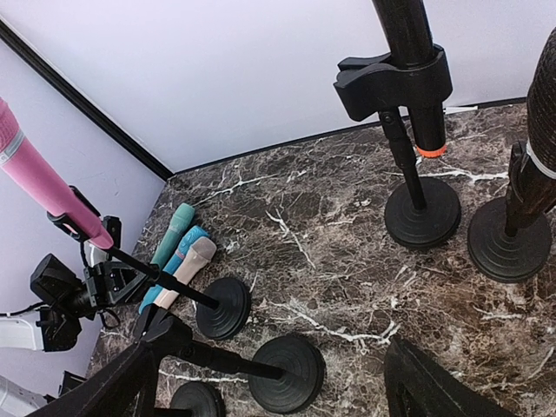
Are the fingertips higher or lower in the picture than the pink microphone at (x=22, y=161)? The fingertips are lower in the picture.
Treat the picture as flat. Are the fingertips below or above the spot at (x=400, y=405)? The fingertips appear above the spot at (x=400, y=405) in the picture.
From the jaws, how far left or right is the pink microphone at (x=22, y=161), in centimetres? Should be 20.3cm to the left.
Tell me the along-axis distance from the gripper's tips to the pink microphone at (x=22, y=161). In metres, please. 0.118m along the approach axis.
